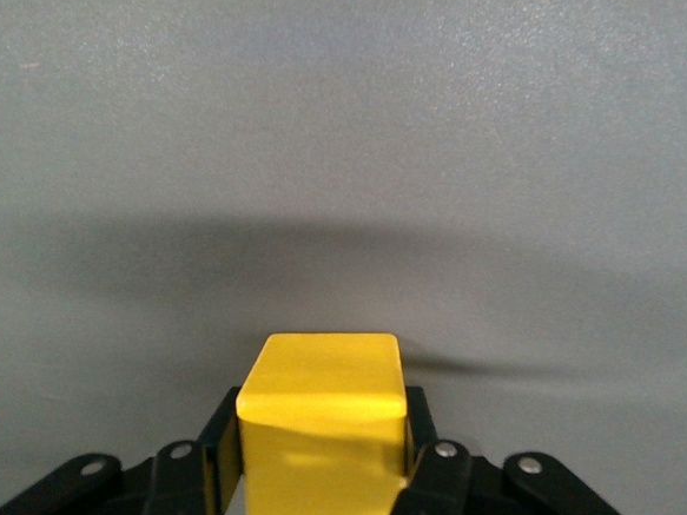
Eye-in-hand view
Distance from camera: which is greater, the block at x=321, y=424 or the point at x=554, y=71? the point at x=554, y=71
Am I right that the point at x=598, y=30 is closer to the camera than the point at x=2, y=325, or not? Reply YES or NO. YES
Could you tell me how far apart the block at x=321, y=424 and the point at x=2, y=325 really are? (Unit: cm) 14.6cm
I'm wondering how far the point at x=170, y=196 is from the point at x=598, y=30. (Unit: cm) 16.0cm
Find the distance between the point at x=429, y=190 and the point at x=554, y=71. (Unit: cm) 5.8cm
Compute the depth of the point at x=429, y=190 in camera coordinates. (Unit: cm) 16.4cm
